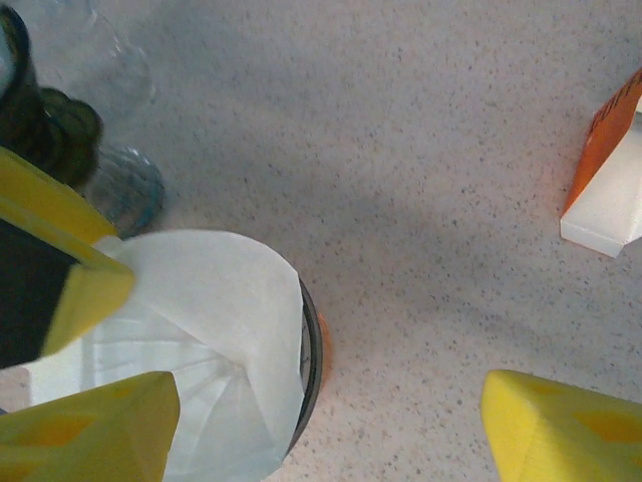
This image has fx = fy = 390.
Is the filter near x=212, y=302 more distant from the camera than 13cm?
Yep.
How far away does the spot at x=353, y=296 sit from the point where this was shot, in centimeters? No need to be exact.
About 32cm.
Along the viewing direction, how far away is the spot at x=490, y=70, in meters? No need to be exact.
Roughly 0.38m from the viewpoint.
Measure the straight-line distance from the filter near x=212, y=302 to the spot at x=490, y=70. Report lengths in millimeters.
~361mm
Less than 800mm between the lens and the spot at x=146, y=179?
Yep.
